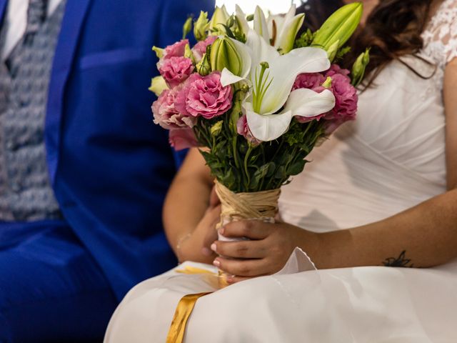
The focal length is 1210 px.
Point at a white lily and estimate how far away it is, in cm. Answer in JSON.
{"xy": [279, 86], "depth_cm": 154.1}
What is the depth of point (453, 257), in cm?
174.1
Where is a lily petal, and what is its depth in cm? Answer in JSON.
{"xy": [290, 73], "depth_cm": 154.8}
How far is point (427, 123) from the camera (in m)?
1.83
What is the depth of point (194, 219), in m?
1.98
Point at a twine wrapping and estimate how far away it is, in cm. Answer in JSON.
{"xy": [247, 204], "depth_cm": 162.1}
